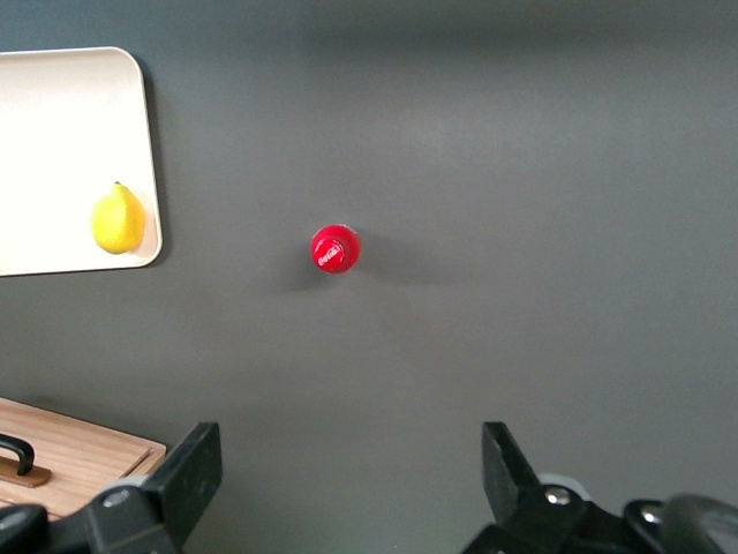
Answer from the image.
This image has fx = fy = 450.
Input: Tell me how far into the scene pixel column 610, row 413 sits, measured from the camera. I need it in centimetres. Roughly is fine.
Output: 61 cm
Input: Looking at this photo, what's the depth of pixel column 390, row 401, in centimetres? Roughly is fine.
Output: 60 cm
Input: Distance of pixel column 219, row 143 from the lens, in centimetres? Roughly is fine.
Output: 55 cm
Input: Has pixel column 107, row 272 got more than 130 cm of space between it and the camera?
Output: no
Input: Pixel column 437, row 229 is less than 100 cm from camera, true?
Output: yes
Input: What depth would a depth sensor at the camera report for pixel column 298, row 450, in centimetres? Roughly is fine.
Output: 60 cm
Input: How much distance separates the camera from pixel column 363, row 259, in centimetres? Roughly is fine.
Output: 57 cm
Input: What's the spatial distance between pixel column 437, row 229 and pixel column 107, row 272, in centimetres? Roughly is fine.
Output: 43 cm
